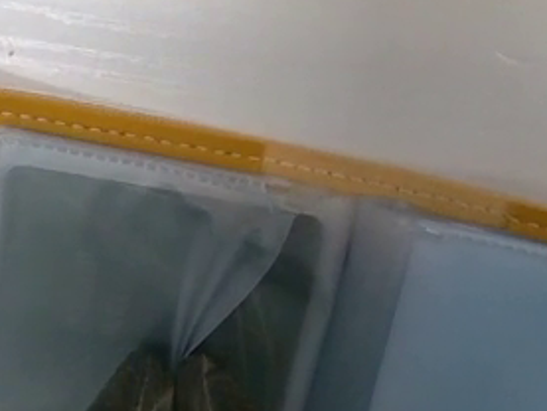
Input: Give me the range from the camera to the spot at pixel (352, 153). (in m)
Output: 0.150 metres.
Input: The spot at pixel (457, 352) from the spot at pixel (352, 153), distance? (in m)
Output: 0.038 metres.
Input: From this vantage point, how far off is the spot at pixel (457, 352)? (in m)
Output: 0.142 metres.
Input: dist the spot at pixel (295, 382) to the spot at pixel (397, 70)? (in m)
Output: 0.056 metres.
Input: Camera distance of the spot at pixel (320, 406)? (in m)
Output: 0.148 metres.
